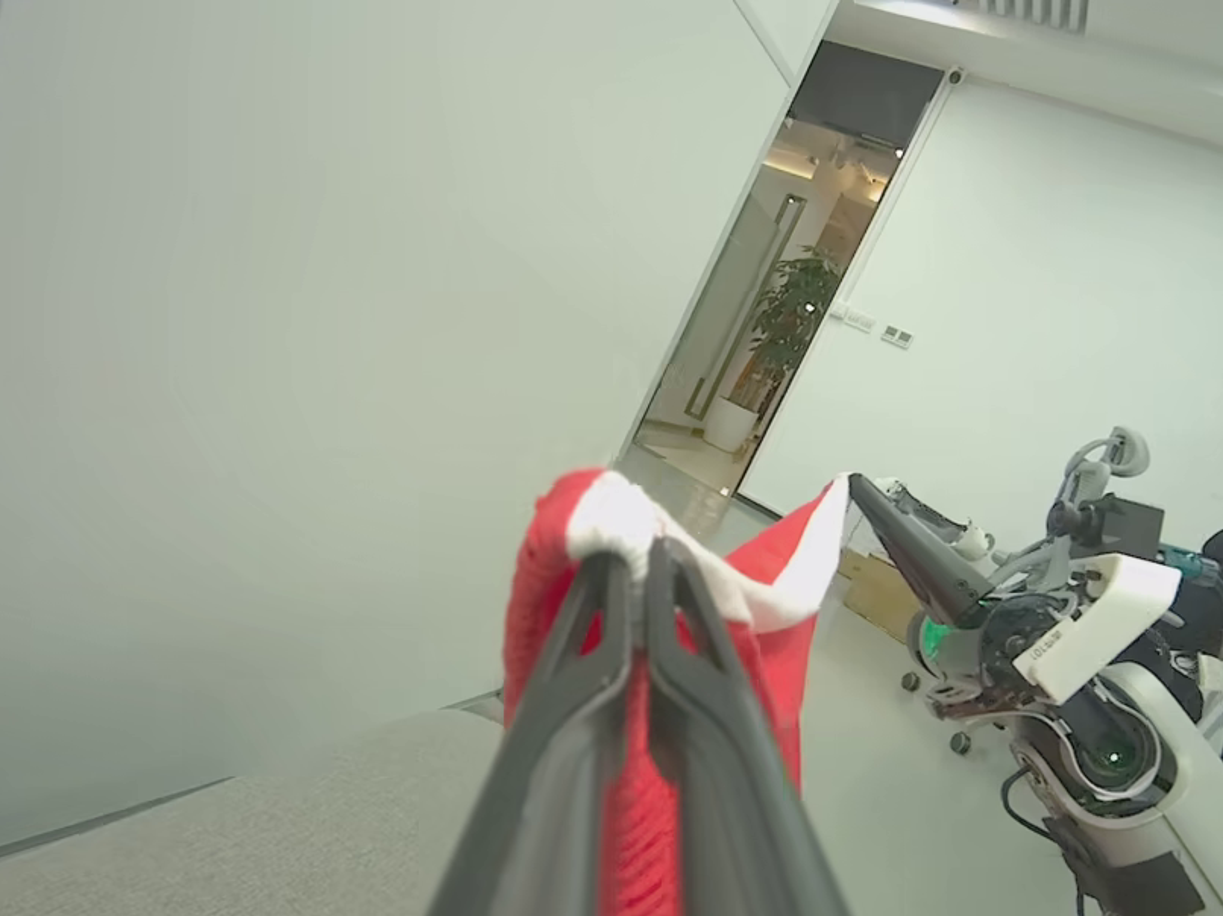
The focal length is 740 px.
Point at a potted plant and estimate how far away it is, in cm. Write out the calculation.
Pixel: (804, 301)
Opposite edges: (718, 446), (820, 250)
Apparent span = sqrt((820 - 718)**2 + (446 - 250)**2) = 221 px
Physical span ~ 123.8 cm
Depth = focal length * physical span / apparent span = 740 * 123.8 / 221 = 414.5 cm
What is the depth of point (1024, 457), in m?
3.45
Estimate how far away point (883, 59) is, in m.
3.71
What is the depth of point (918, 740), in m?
2.36
